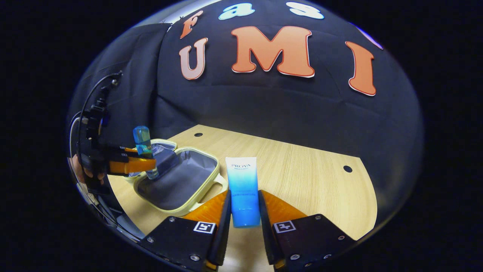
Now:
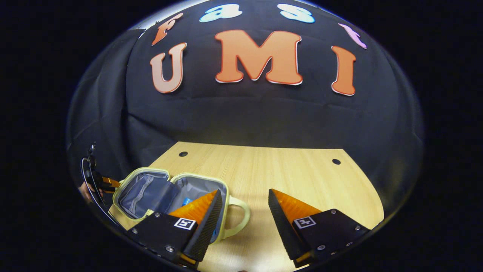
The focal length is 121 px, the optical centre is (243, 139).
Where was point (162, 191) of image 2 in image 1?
[164, 158]
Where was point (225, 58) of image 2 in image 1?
[240, 51]
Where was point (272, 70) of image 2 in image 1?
[283, 62]
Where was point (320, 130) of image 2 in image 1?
[335, 130]
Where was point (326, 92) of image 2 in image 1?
[343, 88]
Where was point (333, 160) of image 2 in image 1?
[344, 166]
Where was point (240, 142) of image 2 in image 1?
[252, 132]
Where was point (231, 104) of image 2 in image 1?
[245, 93]
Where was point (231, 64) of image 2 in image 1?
[245, 56]
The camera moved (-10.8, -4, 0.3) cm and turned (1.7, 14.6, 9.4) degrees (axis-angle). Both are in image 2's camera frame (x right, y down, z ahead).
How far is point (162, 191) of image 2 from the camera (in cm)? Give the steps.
Match in image 1: (164, 158)
Lens distortion: too large to triangulate
Depth ≈ 28.6 cm
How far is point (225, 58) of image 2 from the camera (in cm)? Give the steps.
Match in image 1: (240, 51)
Lens distortion: too large to triangulate
Depth ≈ 39.3 cm
